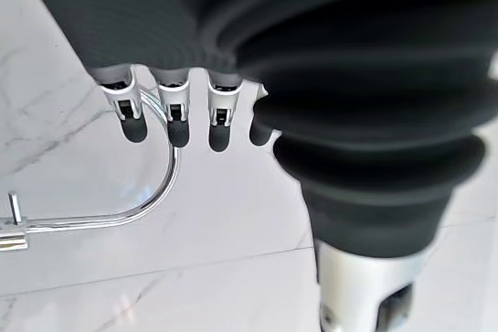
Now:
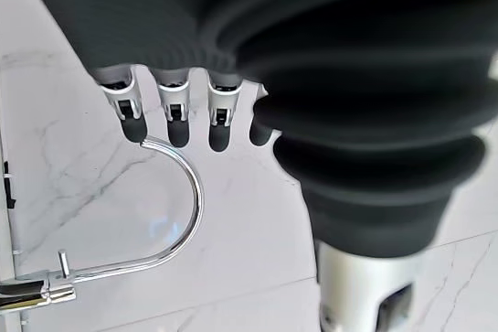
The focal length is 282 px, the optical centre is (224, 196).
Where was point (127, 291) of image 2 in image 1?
[89, 249]
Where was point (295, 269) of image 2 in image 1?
[265, 242]
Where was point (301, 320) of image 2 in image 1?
[265, 292]
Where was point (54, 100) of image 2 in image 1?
[17, 24]
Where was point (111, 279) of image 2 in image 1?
[72, 233]
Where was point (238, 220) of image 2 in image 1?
[213, 188]
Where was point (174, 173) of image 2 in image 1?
[150, 129]
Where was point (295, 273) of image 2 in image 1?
[265, 247]
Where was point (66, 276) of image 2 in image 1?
[17, 223]
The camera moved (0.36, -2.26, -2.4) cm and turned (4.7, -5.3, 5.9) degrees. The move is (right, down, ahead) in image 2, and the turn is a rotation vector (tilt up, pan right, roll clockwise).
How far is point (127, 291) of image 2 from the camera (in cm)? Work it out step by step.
Match in image 1: (89, 249)
Lens distortion: small
Corrected for the turn = (89, 249) rotated by (-4.7, 5.3, -5.9) degrees = (124, 283)
Disparity in y = 283 − 291 = -8 px, too small to triangulate
Depth ≈ 53.9 cm
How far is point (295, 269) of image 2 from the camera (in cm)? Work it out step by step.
Match in image 1: (265, 242)
Lens distortion: small
Corrected for the turn = (265, 242) rotated by (-4.7, 5.3, -5.9) degrees = (299, 261)
Disparity in y = 261 − 269 = -8 px, too small to triangulate
Depth ≈ 68.1 cm
